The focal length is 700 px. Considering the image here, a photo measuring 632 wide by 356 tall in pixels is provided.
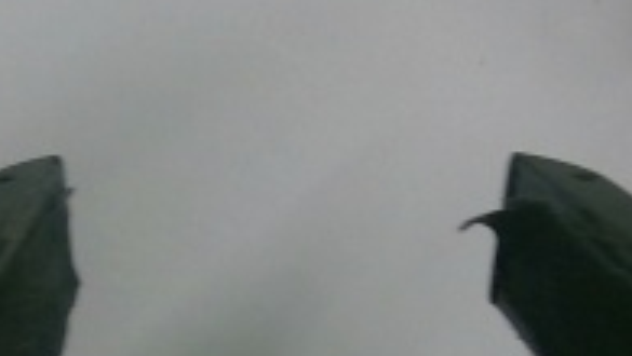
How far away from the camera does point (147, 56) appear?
185 millimetres

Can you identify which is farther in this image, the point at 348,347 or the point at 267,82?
the point at 267,82

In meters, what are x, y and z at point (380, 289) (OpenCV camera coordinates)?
(0.015, 0.027, 0.172)

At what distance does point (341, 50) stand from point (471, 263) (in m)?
0.069

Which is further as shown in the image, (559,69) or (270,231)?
(559,69)

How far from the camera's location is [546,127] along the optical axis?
209mm

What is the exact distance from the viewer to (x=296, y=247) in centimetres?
17.1

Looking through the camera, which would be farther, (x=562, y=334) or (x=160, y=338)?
(x=160, y=338)

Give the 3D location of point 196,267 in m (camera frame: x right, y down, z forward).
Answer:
(-0.028, 0.021, 0.161)

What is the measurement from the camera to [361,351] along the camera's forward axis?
0.163 m

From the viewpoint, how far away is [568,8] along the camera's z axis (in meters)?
0.234

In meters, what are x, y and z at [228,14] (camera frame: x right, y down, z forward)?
(-0.025, -0.046, 0.199)

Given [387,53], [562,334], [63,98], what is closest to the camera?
[562,334]

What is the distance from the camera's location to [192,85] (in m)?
0.185

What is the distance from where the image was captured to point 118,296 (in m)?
0.153

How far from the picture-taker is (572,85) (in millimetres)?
219

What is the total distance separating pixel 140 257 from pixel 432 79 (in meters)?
0.099

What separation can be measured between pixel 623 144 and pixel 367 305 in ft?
0.318

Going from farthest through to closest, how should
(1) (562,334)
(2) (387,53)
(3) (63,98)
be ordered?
1. (2) (387,53)
2. (3) (63,98)
3. (1) (562,334)

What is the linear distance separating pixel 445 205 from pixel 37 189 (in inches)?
4.80

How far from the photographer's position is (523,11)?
22.8 cm

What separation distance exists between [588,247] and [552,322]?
12mm

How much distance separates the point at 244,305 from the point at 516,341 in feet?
0.220
